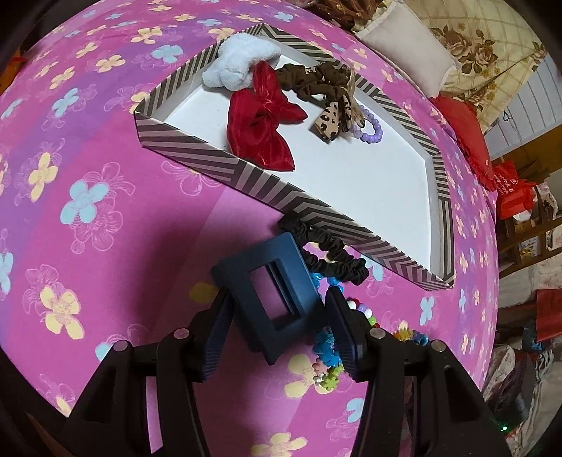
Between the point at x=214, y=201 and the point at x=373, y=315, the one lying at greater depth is the point at x=373, y=315.
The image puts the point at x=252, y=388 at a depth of twelve centimetres.
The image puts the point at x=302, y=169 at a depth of eighteen centimetres.
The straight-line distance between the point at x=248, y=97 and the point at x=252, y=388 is nineteen centimetres.
